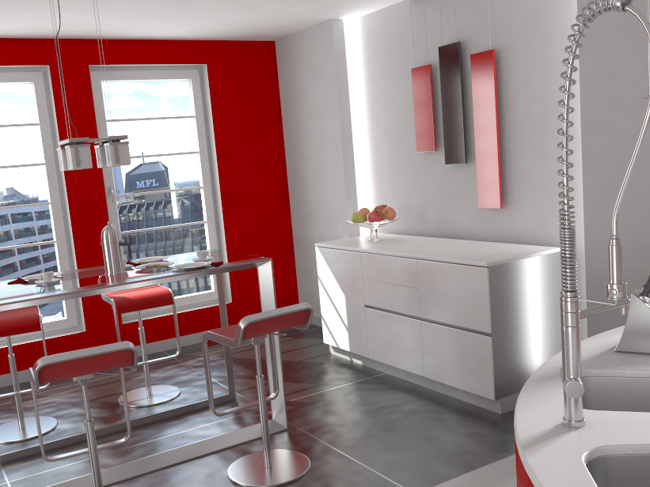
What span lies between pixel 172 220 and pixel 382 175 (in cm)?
188

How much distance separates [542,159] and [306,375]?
2.16m

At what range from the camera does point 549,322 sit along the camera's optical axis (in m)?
4.14

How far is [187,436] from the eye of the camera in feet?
13.2

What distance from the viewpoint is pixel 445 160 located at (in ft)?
16.2

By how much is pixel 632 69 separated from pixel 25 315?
3.62 m

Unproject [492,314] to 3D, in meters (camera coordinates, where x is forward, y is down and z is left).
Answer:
(3.89, 0.39, -0.92)

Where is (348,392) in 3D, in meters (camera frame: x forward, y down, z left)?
(4.55, 0.97, -0.15)

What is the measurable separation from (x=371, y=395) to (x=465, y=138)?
1822 millimetres

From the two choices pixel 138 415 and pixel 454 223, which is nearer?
pixel 138 415

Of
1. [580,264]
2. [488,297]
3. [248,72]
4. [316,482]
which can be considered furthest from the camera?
[248,72]

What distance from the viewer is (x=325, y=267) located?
208 inches

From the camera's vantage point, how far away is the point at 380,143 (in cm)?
563

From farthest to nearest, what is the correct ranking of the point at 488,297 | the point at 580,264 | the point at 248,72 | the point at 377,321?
1. the point at 248,72
2. the point at 377,321
3. the point at 580,264
4. the point at 488,297

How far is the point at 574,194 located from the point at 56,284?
2927mm

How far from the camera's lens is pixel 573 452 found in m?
1.46

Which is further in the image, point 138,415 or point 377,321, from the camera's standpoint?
point 377,321

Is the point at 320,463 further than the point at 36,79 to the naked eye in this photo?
No

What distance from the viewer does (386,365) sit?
4.86 meters

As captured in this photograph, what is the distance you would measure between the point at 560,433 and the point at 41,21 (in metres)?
4.49

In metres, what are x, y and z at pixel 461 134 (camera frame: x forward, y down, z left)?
(4.76, -0.74, -0.92)

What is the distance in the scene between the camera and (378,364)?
4947 mm

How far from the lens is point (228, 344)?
3.23 m
